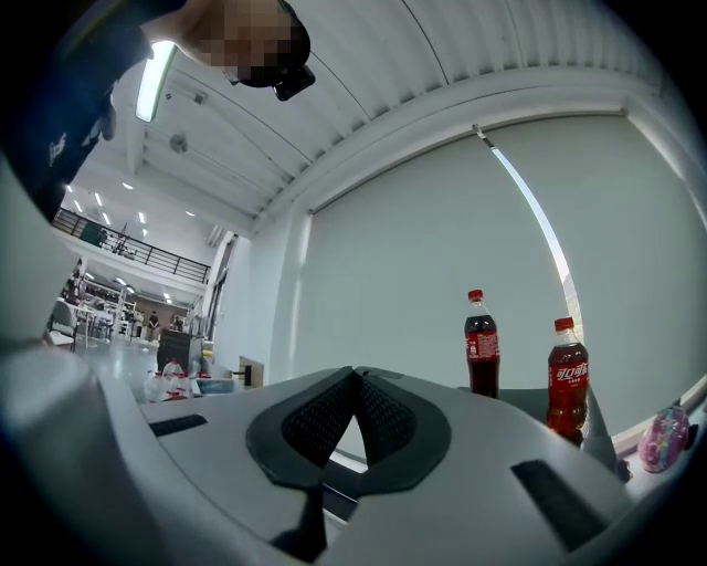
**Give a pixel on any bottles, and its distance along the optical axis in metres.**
(x=481, y=357), 0.23 m

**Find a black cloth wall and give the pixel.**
This photo doesn't show any black cloth wall.

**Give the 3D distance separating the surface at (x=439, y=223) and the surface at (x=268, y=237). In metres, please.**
1.79 m.

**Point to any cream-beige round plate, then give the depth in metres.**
I don't see the cream-beige round plate anywhere in the frame.

